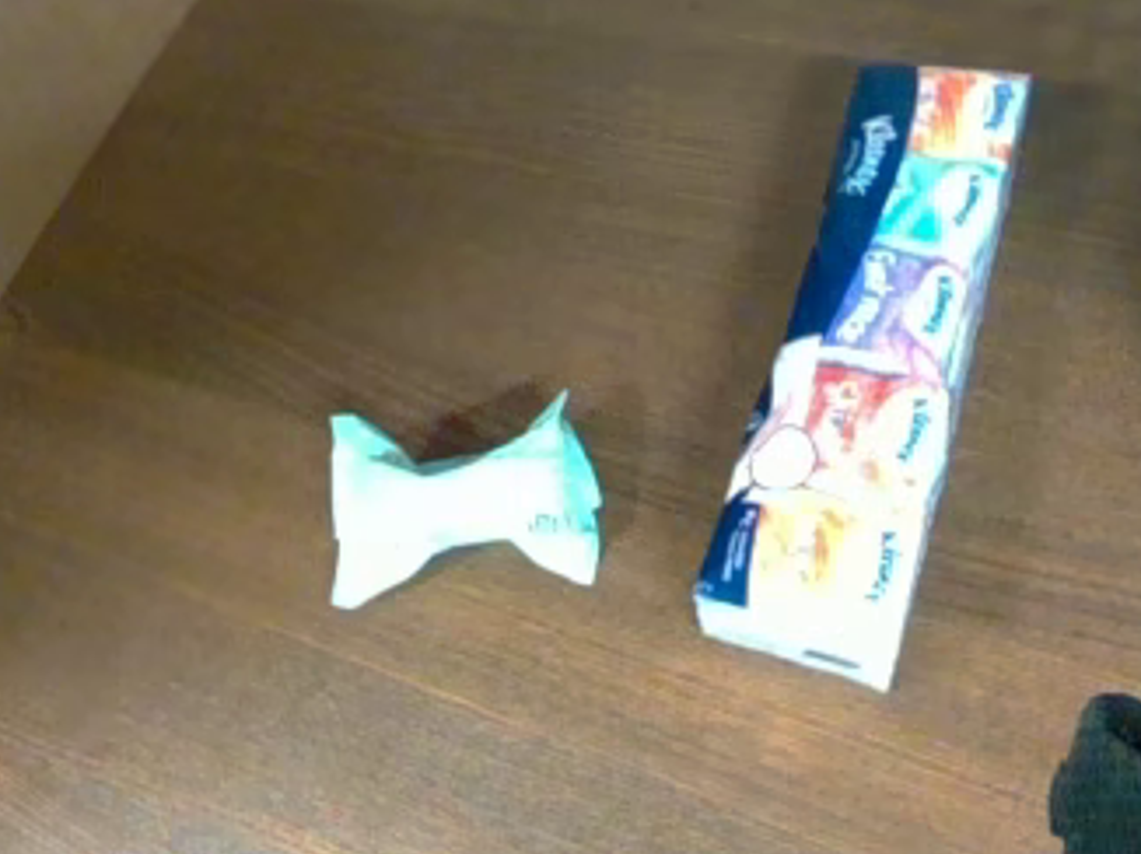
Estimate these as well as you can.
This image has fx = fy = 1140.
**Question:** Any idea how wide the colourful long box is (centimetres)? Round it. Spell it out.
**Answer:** Seven centimetres.

